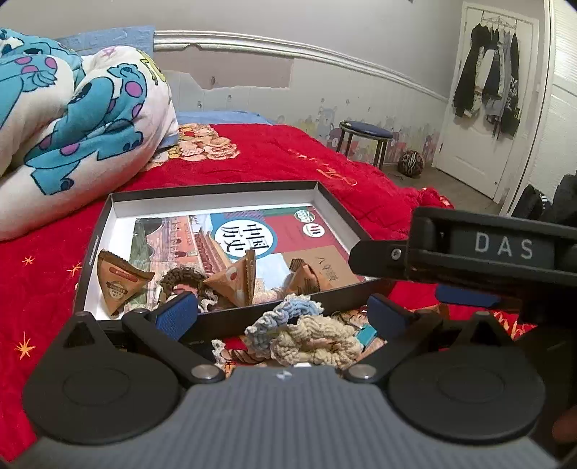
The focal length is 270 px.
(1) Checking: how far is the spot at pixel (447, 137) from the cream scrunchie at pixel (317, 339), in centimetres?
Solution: ~308.1 centimetres.
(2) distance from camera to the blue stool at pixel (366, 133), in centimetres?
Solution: ~125.1 centimetres.
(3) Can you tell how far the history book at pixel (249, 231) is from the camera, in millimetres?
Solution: ~350 millimetres.
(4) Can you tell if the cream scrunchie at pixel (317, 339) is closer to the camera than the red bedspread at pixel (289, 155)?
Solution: Yes.
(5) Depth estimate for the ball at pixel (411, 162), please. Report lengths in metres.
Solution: ~2.107 metres.
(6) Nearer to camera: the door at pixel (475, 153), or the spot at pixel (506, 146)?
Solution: The spot at pixel (506, 146).
